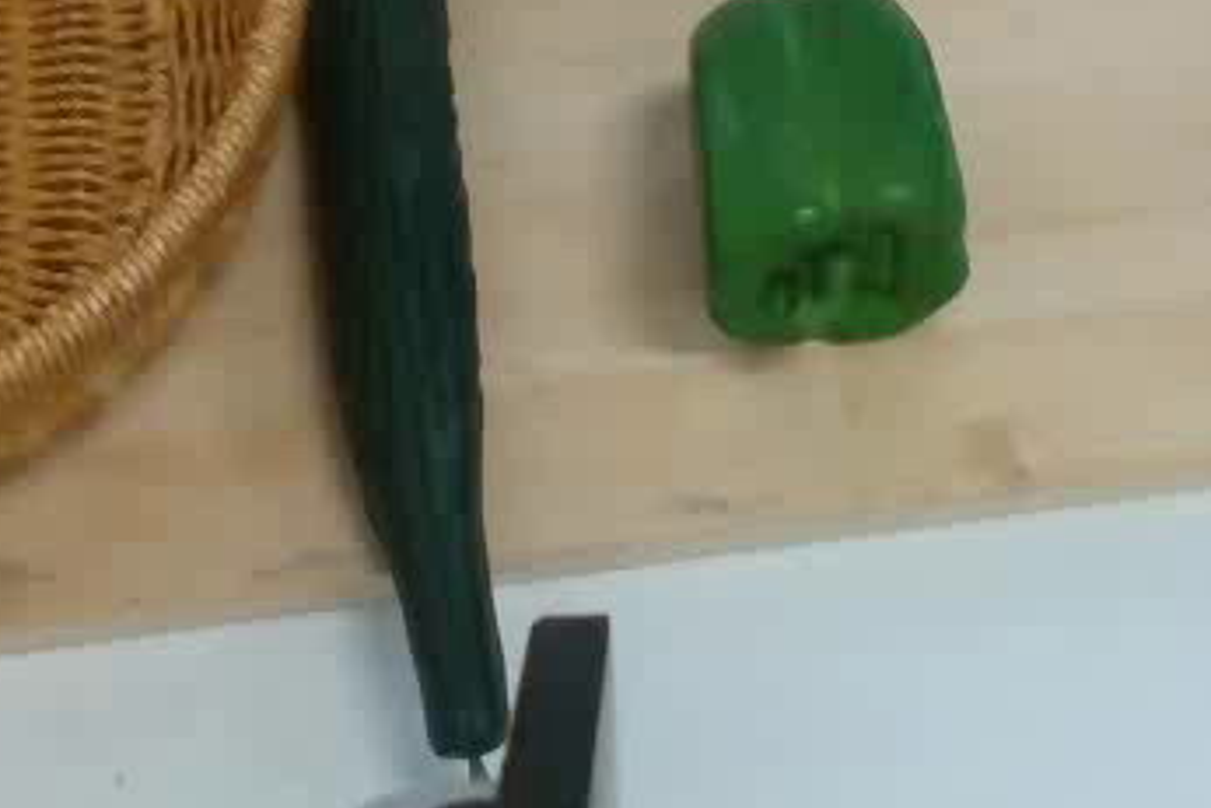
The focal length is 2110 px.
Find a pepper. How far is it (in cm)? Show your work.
Pixel: (824, 162)
Endpoints: (696, 168), (954, 147)
Apparent size = √((954 − 696)² + (168 − 147)²) = 259 px
Actual size ≈ 5.9 cm
Distance = focal length × actual size / apparent size = 2110 × 5.9 / 259 = 48.1 cm
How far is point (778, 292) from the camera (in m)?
0.49
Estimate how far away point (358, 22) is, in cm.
51.1
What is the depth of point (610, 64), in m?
0.55
